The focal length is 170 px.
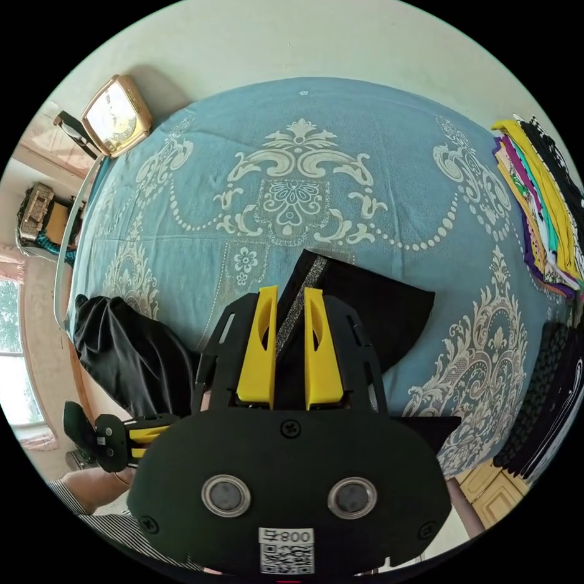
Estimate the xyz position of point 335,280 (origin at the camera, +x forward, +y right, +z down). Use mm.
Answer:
(187, 48, -13)

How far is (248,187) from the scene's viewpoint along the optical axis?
0.222 m

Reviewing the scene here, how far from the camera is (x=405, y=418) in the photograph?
0.154m

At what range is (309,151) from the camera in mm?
210

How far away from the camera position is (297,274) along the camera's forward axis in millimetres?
194

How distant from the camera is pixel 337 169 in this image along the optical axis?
20.2 cm

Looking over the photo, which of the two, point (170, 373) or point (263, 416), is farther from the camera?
point (170, 373)

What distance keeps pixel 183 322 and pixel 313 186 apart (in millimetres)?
259

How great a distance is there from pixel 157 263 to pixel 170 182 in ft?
0.559

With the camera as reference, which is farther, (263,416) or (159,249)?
(159,249)

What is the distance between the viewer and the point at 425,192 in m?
0.180

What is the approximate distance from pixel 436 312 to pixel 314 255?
0.163m

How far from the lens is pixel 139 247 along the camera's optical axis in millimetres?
255

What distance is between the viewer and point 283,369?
0.610ft

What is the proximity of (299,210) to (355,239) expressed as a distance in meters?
0.078

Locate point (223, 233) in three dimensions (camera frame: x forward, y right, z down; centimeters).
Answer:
(22.1, -9.3, -8.0)

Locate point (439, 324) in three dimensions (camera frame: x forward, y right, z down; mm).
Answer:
(164, 178, 38)

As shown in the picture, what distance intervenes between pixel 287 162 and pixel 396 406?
1.162 feet

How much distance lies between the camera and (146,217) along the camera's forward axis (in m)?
0.259

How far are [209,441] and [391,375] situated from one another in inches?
7.83
